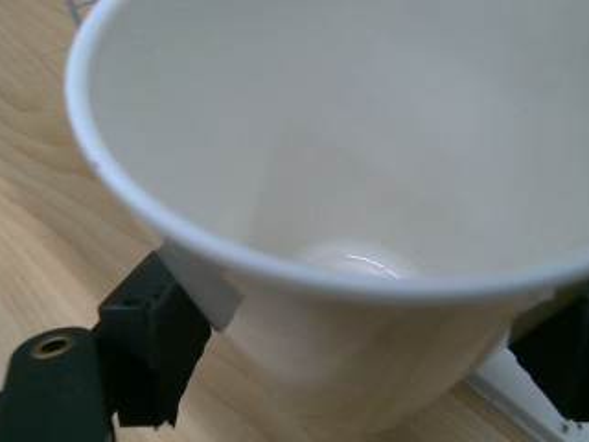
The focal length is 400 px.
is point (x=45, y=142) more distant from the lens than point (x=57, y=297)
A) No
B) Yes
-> B)
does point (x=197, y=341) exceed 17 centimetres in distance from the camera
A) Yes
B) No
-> B)
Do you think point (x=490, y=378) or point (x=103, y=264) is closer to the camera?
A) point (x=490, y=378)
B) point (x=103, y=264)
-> A)
